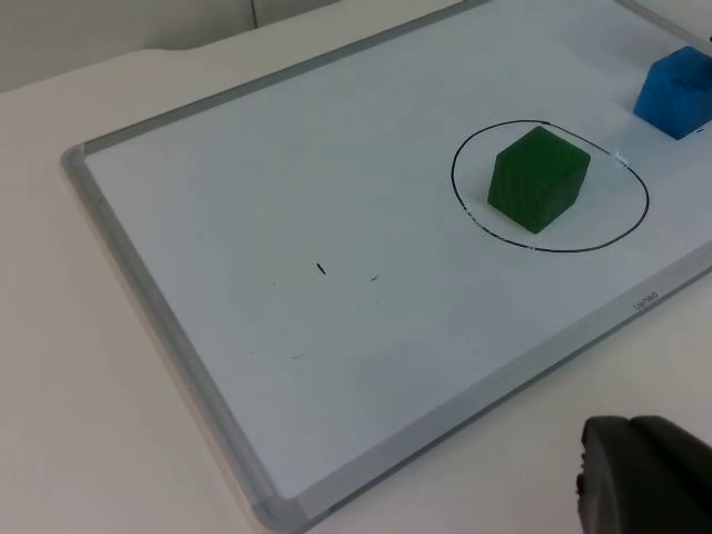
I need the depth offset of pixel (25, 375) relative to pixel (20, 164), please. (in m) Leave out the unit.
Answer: -0.135
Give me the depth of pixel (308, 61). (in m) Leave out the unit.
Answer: 0.669
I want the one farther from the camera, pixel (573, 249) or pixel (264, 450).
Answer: pixel (573, 249)
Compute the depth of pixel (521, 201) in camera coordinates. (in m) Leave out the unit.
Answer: 0.504
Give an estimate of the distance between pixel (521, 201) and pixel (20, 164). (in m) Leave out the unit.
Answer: 0.414
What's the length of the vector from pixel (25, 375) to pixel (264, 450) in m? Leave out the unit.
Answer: 0.169
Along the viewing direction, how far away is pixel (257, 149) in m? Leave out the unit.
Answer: 0.585
